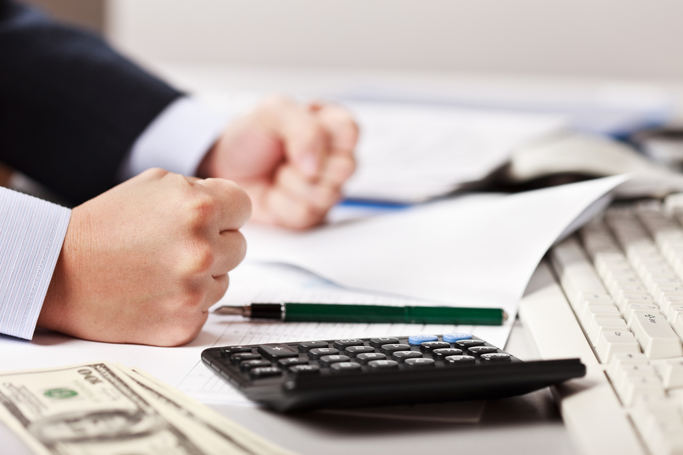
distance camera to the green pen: 18.0 inches
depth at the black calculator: 14.3 inches
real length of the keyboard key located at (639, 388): 0.7 inches
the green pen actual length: 5.4 inches
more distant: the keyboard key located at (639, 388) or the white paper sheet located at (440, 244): The white paper sheet
